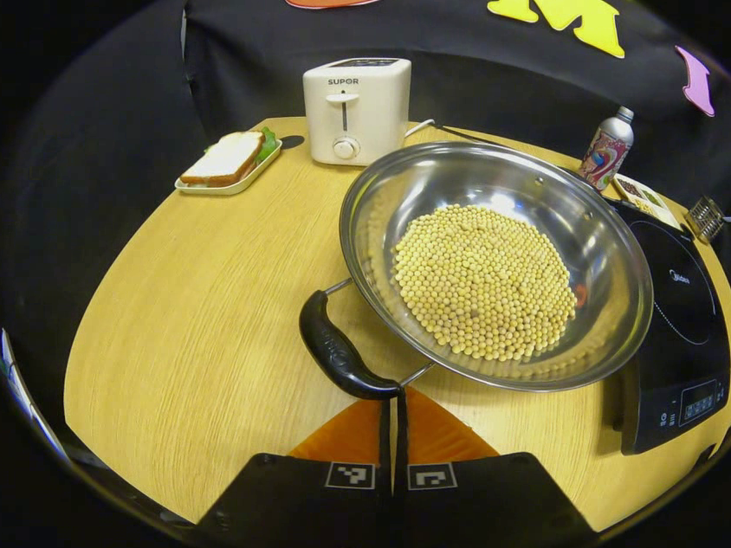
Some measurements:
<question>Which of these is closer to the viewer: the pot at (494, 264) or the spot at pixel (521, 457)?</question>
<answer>The spot at pixel (521, 457).</answer>
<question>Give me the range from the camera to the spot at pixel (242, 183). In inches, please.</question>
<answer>12.4 in.</answer>
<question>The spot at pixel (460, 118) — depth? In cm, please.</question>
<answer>49.2 cm.</answer>
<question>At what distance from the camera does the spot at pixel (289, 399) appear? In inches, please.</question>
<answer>6.9 in.</answer>
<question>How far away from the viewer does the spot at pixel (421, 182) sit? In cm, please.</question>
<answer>25.7 cm.</answer>
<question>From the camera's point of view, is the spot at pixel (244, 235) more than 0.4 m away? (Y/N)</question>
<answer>N.</answer>
